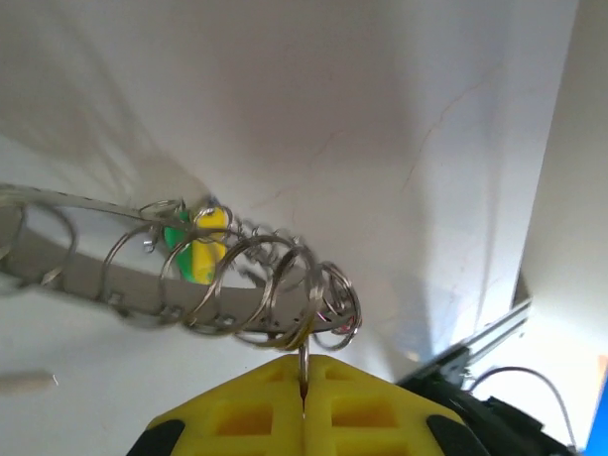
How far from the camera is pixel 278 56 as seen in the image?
0.24 m

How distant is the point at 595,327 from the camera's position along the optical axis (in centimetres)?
60.3

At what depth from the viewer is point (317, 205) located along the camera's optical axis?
0.29m

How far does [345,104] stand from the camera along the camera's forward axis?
28.1 cm

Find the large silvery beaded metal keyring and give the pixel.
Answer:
(234,305)

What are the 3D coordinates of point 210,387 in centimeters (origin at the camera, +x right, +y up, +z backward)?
(-6.4, -10.9, -26.5)

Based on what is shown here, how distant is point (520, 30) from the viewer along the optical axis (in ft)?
1.36

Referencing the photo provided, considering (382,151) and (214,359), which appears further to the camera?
(382,151)

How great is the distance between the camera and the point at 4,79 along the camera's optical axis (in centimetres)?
15.7

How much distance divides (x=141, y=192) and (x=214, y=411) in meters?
0.16

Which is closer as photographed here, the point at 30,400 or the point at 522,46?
the point at 30,400

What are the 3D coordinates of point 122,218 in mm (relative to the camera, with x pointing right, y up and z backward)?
(-94, 5, -200)

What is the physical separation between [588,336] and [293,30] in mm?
657

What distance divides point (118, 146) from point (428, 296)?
35.2cm

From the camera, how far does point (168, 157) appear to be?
0.21m

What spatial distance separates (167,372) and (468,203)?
35.2 centimetres

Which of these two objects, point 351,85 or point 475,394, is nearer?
point 351,85

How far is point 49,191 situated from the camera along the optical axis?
0.18 meters
